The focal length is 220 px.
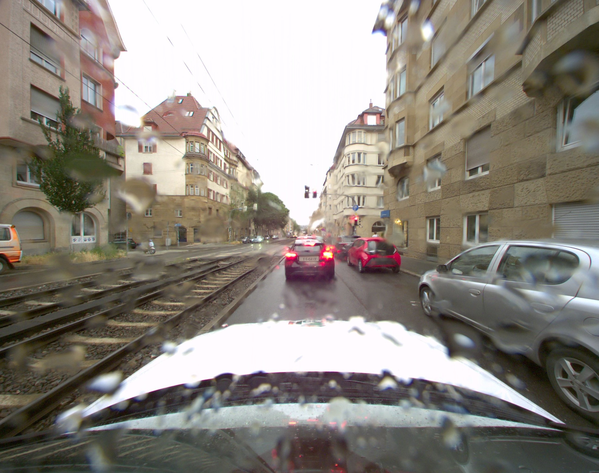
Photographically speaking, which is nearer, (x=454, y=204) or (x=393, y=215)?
(x=454, y=204)

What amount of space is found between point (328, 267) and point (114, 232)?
42.4 metres

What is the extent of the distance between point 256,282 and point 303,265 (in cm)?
165

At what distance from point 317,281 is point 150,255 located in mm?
14988

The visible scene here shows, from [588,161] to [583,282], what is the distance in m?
5.90

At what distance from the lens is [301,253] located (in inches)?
304

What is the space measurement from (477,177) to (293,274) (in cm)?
807

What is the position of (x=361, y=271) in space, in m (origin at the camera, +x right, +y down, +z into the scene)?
(2.39, 1.48, 9.30)

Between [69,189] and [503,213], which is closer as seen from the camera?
[503,213]

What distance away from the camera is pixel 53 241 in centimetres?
1462

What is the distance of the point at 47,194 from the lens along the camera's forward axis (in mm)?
11580

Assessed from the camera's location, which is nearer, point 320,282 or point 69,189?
point 320,282

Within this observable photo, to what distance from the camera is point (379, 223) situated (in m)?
39.0

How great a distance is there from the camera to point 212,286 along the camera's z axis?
7.44 m

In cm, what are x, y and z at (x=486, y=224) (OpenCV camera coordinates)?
(701, -40, 861)

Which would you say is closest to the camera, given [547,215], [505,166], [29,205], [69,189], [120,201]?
[547,215]

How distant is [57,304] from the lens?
4.82m

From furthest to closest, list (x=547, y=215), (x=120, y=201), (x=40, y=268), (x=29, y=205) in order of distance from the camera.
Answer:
(x=120, y=201) → (x=29, y=205) → (x=40, y=268) → (x=547, y=215)

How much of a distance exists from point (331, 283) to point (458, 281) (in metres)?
4.43

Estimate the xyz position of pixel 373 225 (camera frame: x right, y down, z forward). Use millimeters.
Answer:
(12204, -1746, 39070)

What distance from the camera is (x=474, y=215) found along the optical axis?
974 centimetres

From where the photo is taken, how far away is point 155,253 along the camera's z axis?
1814 centimetres

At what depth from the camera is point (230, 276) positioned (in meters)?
9.44
